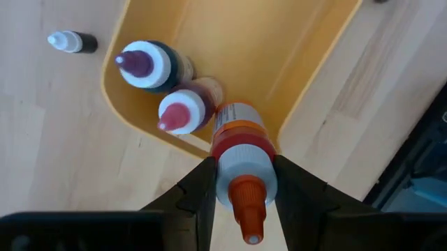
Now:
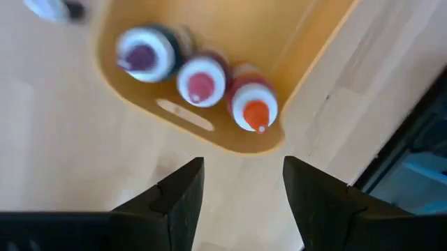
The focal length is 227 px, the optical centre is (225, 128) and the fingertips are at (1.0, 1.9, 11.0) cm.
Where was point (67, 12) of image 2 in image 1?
[82, 44]
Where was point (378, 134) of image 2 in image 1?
[377, 158]
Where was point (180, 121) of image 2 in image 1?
[182, 144]
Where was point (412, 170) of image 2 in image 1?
[423, 197]
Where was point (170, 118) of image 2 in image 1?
[170, 141]
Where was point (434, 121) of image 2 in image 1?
[433, 145]
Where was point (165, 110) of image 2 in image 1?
[165, 132]
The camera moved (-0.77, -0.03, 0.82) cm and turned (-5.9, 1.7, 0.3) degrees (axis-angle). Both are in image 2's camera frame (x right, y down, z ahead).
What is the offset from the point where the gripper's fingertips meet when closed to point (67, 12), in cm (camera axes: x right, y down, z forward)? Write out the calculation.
In image 1: (82, 44)
Lens distortion: small
Corrected for the turn = (82, 44) rotated by (5.9, -1.7, -0.3) degrees = (65, 15)
Parallax in y = 15 - 12 = 3 px, too small to triangulate
Estimated depth ≈ 17.9 cm
Right of the camera ≈ -12.6 cm
Down from the camera ≈ -9.3 cm
Offset = (right, down, depth) - fingertips = (-12.6, -9.3, 17.9) - (1.0, 1.9, 11.0) = (-13.6, -11.2, 6.9) cm
Between the fingers? no
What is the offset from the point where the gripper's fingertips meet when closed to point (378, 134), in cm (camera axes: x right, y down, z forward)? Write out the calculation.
In image 1: (377, 158)
Lens distortion: small
Corrected for the turn = (377, 158) rotated by (5.9, -1.7, -0.3) degrees = (366, 133)
Parallax in x = 366 - 378 = -12 px
Pixels from centre = 366 - 225 = 141 px
Depth = (focal length × move right - pixels from centre × move ahead) / parallax = (227 × (-0.77) - 141 × 0.82) / (-12) = (-174.79 - 115.62) / (-12) = -290.41 / (-12) = 24.2 cm
Right of the camera ≈ 16.5 cm
Down from the camera ≈ 0.7 cm
Offset = (right, down, depth) - fingertips = (16.5, 0.7, 24.2) - (1.0, 1.9, 11.0) = (15.5, -1.2, 13.2) cm
Between the fingers? no
